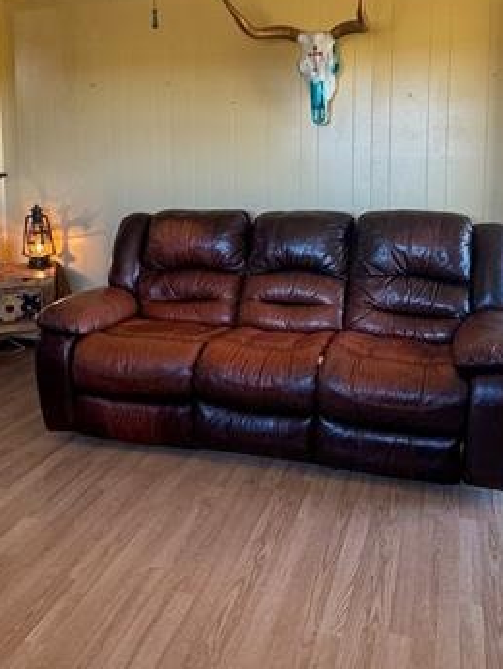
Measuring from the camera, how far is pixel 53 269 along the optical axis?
149 inches

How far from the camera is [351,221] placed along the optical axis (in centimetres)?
311

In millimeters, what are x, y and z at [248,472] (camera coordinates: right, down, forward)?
(5, 549, 2662)

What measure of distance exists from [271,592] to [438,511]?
741 mm

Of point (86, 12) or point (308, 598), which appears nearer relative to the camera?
point (308, 598)

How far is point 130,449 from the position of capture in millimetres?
2894

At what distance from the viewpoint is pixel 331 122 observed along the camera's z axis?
325 centimetres

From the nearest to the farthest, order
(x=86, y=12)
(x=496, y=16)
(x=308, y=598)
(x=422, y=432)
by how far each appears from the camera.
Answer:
1. (x=308, y=598)
2. (x=422, y=432)
3. (x=496, y=16)
4. (x=86, y=12)

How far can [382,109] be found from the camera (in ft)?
10.3

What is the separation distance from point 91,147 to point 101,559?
8.68 feet

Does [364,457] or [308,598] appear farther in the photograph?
[364,457]

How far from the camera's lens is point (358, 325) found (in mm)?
2940

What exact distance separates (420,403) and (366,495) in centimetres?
44

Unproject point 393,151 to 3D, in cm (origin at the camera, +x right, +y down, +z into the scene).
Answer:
(84, -109, 320)

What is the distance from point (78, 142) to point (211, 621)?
3.06m

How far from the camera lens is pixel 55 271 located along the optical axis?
381 cm

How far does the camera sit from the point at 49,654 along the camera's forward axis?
184 cm

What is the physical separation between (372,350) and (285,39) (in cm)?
192

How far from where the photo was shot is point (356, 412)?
2.42 metres

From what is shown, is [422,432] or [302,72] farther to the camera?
[302,72]

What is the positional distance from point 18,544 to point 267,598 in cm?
92

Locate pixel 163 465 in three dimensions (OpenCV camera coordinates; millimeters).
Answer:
(-367, 526, 2755)

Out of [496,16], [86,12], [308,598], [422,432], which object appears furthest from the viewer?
[86,12]
